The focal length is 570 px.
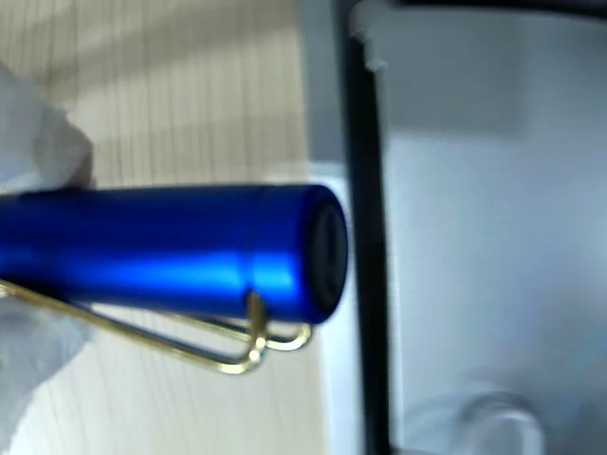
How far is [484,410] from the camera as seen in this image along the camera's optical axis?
0.445 ft

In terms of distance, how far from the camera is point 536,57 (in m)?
0.125

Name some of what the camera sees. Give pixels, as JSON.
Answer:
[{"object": "slim glossy blue pen", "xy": [170, 247]}]

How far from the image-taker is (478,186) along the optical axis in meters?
0.129

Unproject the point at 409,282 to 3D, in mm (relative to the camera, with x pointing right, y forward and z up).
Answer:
(19, 133, -10)

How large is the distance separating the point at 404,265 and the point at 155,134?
67 millimetres

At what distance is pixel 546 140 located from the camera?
12.8cm

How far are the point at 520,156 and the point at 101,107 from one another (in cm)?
10.4

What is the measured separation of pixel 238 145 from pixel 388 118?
35 mm

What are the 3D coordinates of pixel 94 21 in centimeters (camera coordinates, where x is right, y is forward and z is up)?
(-6.1, 12.4, 5.7)

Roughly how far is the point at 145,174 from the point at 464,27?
8.5cm

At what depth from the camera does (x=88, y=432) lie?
15.1 centimetres

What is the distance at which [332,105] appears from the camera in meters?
0.126

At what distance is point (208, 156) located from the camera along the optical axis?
5.08 inches

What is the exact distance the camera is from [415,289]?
0.133 metres
